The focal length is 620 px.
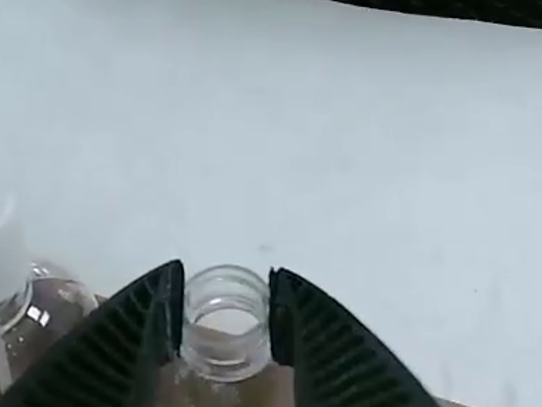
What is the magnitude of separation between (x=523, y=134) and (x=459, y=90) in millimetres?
47

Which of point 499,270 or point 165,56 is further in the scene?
point 165,56

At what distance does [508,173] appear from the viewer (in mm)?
322

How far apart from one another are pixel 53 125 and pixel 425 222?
21.2 centimetres

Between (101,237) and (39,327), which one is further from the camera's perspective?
(101,237)

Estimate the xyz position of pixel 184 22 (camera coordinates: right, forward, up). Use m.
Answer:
(-0.058, 0.424, 0.122)

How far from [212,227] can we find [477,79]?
18.8 cm

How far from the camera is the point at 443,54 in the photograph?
39.0 centimetres

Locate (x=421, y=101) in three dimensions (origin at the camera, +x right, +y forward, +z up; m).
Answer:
(0.086, 0.363, 0.058)

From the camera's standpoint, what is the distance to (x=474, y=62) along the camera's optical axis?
1.261 feet

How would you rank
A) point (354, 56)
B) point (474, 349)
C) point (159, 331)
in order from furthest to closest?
point (354, 56) → point (474, 349) → point (159, 331)

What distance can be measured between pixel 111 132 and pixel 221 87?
7.2cm

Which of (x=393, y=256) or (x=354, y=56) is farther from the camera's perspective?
(x=354, y=56)

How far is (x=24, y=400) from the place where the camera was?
9.4cm

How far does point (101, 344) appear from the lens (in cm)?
10.6

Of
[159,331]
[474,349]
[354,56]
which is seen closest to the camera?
[159,331]

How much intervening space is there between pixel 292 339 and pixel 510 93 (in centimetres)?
29.1

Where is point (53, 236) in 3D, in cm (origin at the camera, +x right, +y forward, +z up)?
(-10.5, 29.9, -1.6)

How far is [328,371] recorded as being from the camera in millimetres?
107

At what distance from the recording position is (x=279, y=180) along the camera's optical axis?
322 mm

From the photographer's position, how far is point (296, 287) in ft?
0.455

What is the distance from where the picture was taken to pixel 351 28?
1.353 ft

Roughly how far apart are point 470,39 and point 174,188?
21.5 centimetres
